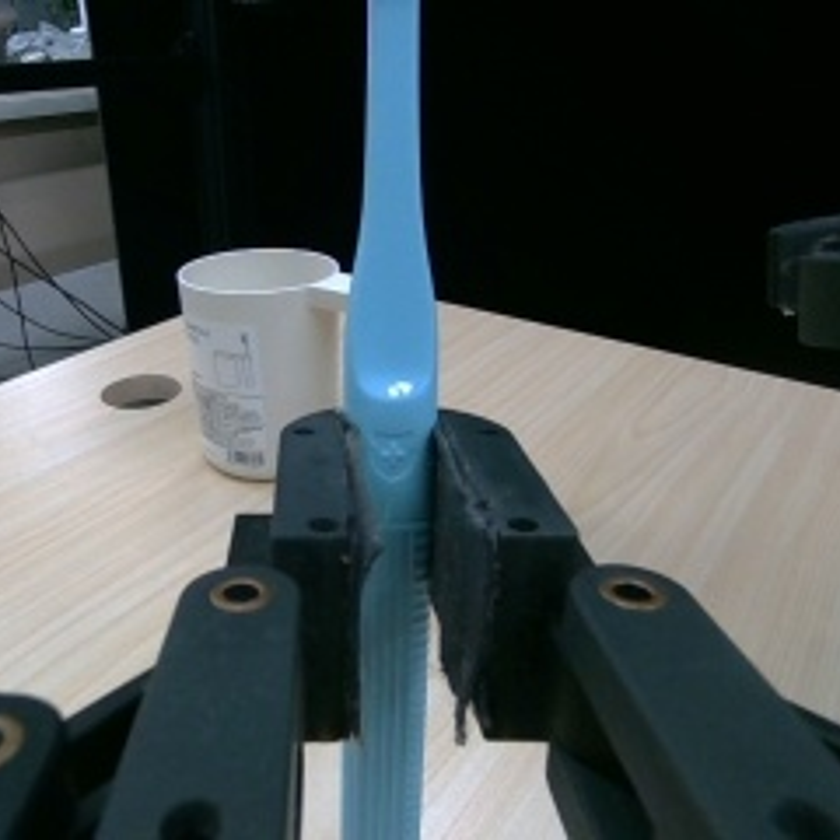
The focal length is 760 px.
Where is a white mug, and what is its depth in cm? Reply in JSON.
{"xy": [264, 295], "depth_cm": 32.5}
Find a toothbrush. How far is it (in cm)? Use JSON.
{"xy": [393, 306], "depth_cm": 9.3}
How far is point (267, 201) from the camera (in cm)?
134.7
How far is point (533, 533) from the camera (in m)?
0.074
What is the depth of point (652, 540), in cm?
33.1
